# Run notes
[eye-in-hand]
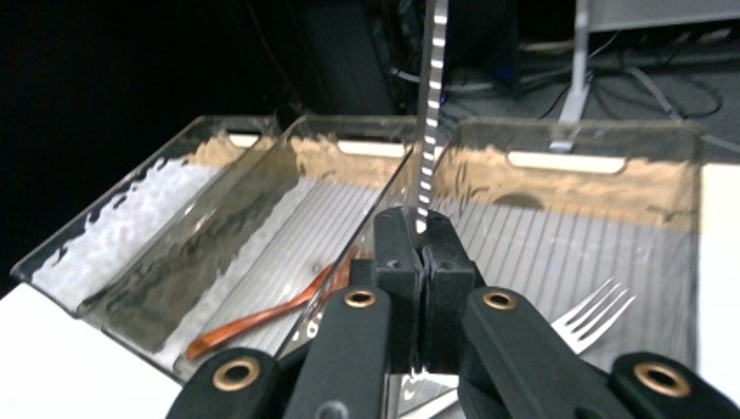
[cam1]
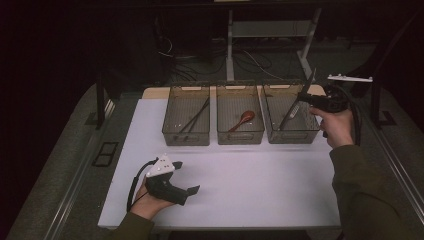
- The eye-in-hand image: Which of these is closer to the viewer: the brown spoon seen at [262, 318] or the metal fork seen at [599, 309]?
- The metal fork
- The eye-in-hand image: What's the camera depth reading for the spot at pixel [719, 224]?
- 26 centimetres
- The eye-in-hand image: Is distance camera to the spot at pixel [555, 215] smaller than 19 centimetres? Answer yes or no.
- No
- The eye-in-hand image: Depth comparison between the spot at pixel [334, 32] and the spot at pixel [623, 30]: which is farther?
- The spot at pixel [623, 30]
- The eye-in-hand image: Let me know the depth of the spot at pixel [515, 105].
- 149 centimetres
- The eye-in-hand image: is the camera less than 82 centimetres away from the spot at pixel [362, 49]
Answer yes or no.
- No
